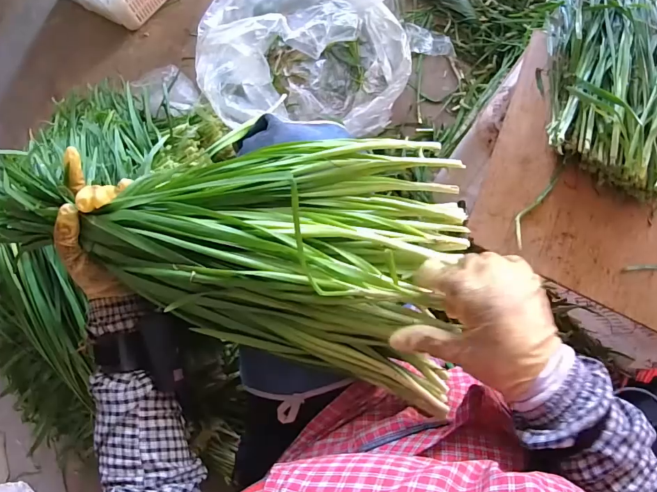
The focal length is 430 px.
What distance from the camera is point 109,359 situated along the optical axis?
0.353 metres

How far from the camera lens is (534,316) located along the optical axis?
280 mm

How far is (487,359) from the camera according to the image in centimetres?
27.9

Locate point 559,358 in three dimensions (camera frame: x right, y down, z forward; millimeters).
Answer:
(170, 83, 276)

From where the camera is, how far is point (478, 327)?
0.282 metres

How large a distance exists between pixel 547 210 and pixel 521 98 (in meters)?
0.153

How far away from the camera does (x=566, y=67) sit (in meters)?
0.464

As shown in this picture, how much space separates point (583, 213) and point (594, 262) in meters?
0.062

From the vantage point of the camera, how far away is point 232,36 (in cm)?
74.8

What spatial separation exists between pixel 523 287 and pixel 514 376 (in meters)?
0.068

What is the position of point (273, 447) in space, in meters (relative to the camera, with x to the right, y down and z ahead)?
(-0.064, 0.222, 0.433)

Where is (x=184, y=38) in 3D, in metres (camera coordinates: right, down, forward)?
(-0.417, -0.593, 1.072)

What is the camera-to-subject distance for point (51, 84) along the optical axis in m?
1.177

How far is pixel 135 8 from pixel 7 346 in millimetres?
939

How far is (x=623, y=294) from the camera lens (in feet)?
1.424

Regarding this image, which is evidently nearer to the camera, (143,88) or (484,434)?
(484,434)

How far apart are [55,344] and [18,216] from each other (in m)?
0.193

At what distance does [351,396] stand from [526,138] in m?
0.370

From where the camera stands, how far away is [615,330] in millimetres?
639
